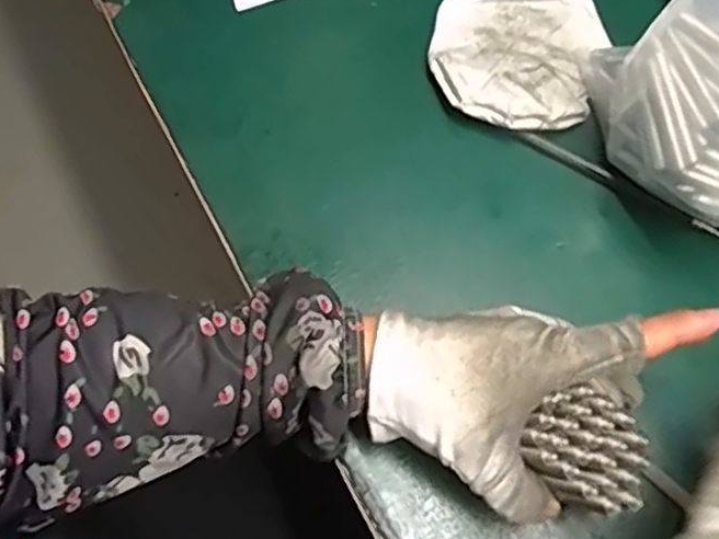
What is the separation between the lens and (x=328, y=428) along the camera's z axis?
307 millimetres

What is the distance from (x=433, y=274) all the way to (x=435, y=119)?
0.323ft

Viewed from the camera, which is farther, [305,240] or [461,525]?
[305,240]

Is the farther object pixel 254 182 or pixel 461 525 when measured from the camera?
pixel 254 182

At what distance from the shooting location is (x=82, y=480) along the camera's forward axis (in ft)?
1.043

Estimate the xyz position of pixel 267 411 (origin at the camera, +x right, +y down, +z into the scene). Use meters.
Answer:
(-0.040, 0.059, 0.307)

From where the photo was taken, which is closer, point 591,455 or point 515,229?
point 591,455

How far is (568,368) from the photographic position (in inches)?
11.71

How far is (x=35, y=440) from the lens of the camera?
29.5 centimetres

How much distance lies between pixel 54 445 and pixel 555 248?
0.264m

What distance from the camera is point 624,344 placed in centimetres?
29.8

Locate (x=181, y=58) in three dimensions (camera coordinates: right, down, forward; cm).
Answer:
(-11.6, -13.7, 43.7)

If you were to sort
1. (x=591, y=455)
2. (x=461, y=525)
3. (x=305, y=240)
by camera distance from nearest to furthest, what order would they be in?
(x=591, y=455), (x=461, y=525), (x=305, y=240)

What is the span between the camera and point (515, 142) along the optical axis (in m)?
0.412

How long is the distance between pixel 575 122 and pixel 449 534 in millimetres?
230

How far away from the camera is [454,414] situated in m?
0.300

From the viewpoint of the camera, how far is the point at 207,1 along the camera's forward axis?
17.99 inches

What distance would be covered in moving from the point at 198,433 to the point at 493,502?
127mm

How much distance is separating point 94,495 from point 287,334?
0.123 meters

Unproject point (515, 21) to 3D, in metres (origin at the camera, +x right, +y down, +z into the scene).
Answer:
(0.102, -0.162, 0.448)

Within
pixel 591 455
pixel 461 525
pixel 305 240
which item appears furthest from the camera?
pixel 305 240

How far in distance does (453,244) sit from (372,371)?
0.369ft

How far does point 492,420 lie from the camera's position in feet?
0.977
